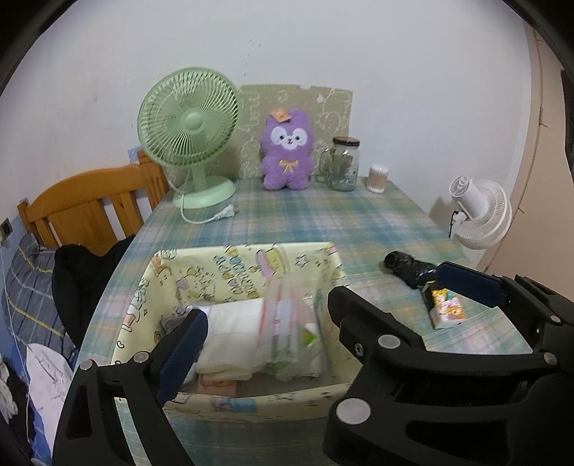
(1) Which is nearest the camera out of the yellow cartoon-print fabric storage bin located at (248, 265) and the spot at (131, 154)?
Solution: The yellow cartoon-print fabric storage bin located at (248, 265)
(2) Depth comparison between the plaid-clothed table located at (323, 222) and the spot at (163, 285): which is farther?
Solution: The plaid-clothed table located at (323, 222)
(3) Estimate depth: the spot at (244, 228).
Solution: Approximately 42.1 centimetres
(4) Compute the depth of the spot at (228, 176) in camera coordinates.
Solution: Approximately 62.6 centimetres
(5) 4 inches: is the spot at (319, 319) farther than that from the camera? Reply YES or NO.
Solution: YES
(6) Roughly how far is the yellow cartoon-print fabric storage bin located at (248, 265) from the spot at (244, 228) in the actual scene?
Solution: Approximately 20.5 centimetres
